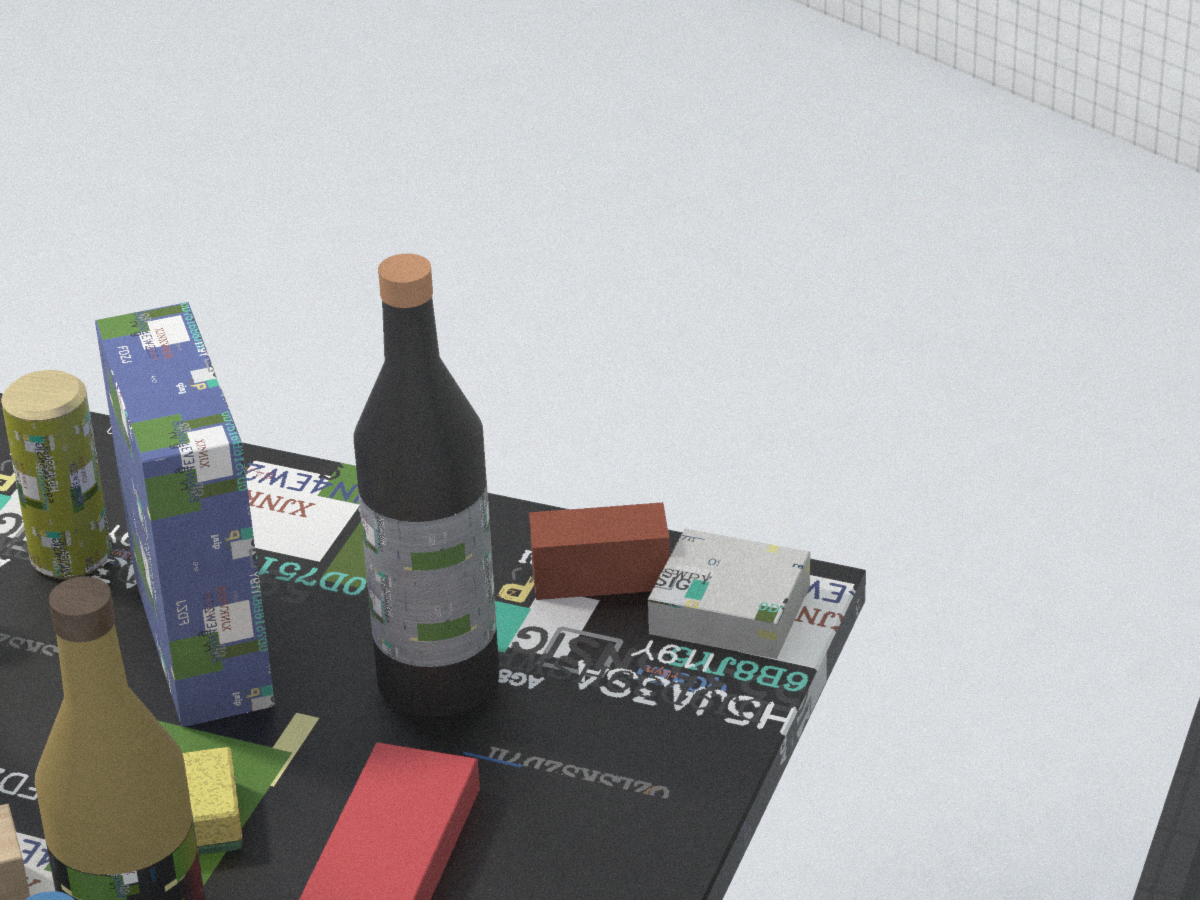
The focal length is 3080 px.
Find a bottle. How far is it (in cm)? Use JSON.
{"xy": [111, 770], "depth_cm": 153.3}
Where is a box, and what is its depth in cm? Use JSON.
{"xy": [186, 512], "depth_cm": 178.4}
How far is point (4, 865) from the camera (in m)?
1.719
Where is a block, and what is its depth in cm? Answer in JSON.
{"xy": [598, 550], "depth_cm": 194.3}
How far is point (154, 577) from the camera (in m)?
1.838
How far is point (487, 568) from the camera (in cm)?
183.9
